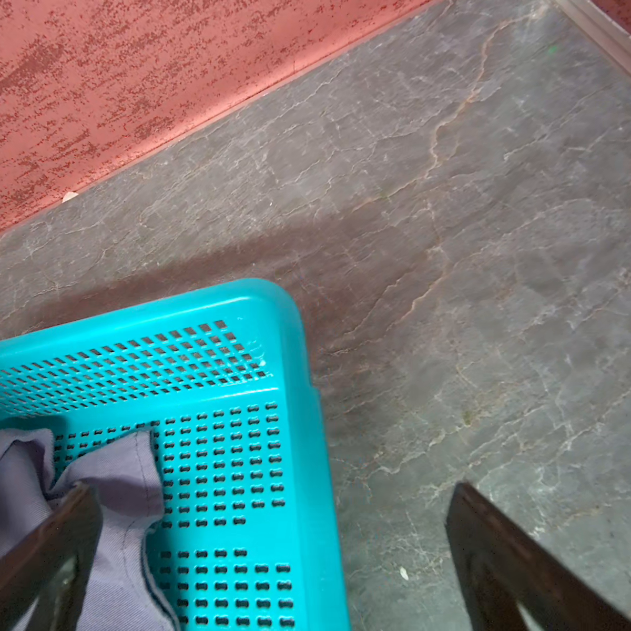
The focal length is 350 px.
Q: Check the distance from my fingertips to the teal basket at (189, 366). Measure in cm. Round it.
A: The fingertips are 18 centimeters from the teal basket.
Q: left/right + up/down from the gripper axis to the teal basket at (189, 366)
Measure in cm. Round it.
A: You'd move 6 centimeters left and 7 centimeters down.
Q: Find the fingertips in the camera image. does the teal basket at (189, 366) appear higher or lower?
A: The teal basket at (189, 366) is higher in the camera image.
